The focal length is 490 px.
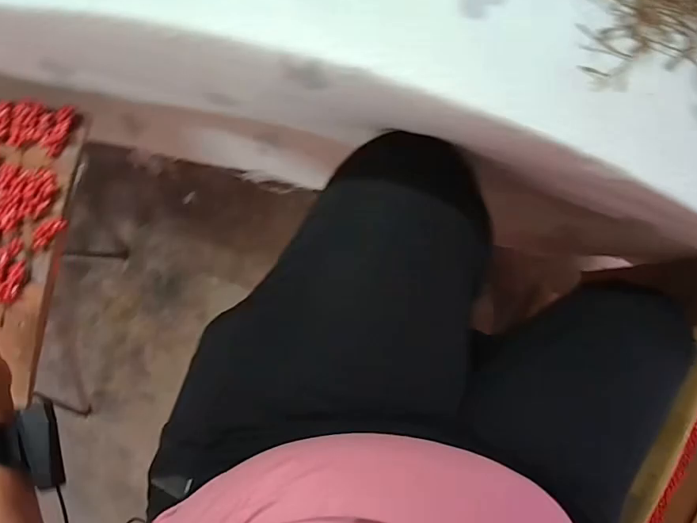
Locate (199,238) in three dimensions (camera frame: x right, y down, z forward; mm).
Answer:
(-302, -47, 955)

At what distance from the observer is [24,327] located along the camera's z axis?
0.455 metres

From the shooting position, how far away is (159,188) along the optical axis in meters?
0.943

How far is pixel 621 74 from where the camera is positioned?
0.294m

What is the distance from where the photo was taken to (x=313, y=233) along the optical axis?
44.2cm

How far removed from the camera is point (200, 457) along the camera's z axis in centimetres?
33.7

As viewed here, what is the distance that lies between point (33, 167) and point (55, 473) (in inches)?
13.25

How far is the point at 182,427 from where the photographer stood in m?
0.382

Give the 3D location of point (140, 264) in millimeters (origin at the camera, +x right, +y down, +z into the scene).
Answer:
(-434, 7, 951)

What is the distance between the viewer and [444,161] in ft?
1.526

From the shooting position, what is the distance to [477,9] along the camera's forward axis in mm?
293

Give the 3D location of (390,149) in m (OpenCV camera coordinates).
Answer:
(0.041, -0.108, 0.463)

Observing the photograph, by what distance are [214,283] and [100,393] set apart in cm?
36.5

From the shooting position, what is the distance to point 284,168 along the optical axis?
0.679 m
